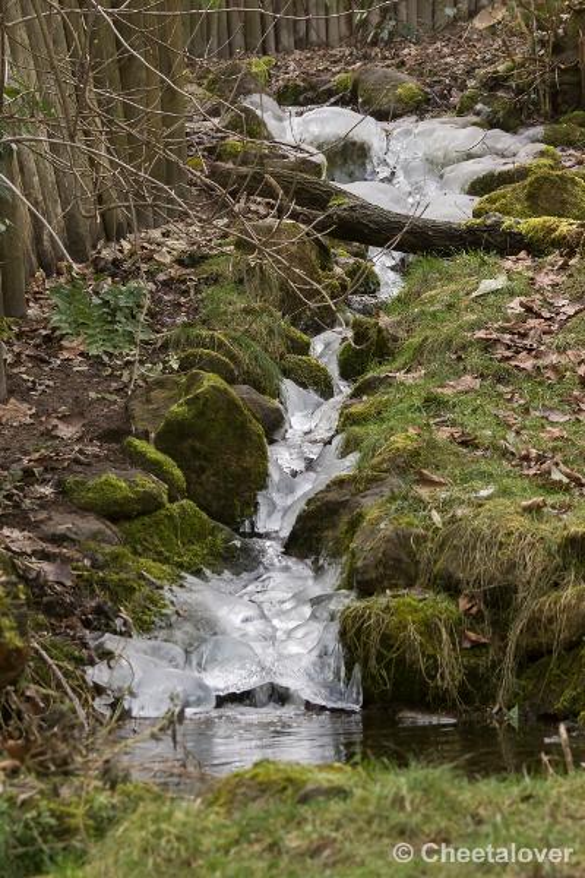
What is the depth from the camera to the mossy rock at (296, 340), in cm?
1125.0
